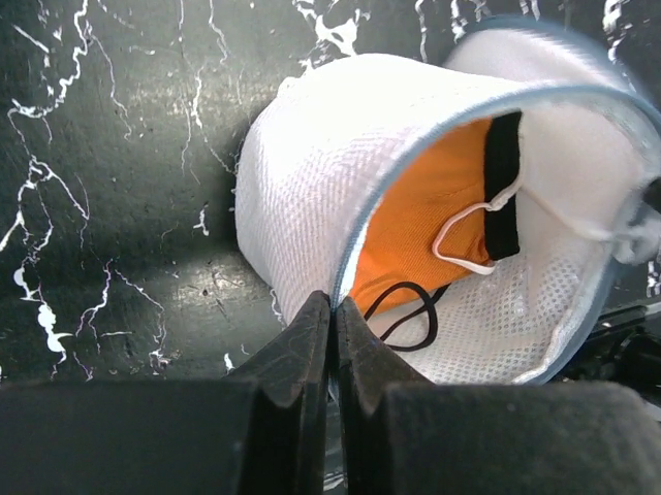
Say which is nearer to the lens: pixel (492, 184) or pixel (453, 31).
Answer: Pixel (492, 184).
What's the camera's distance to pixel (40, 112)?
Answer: Roughly 238 millimetres.
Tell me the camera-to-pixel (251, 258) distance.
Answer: Roughly 260 millimetres.
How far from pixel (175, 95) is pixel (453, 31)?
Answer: Roughly 198 millimetres.
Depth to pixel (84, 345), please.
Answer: Roughly 262 millimetres.
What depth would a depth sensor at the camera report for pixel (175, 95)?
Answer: Roughly 260 millimetres.
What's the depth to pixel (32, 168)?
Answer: Roughly 240 millimetres.
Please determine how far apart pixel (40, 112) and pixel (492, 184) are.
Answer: Roughly 252 millimetres.
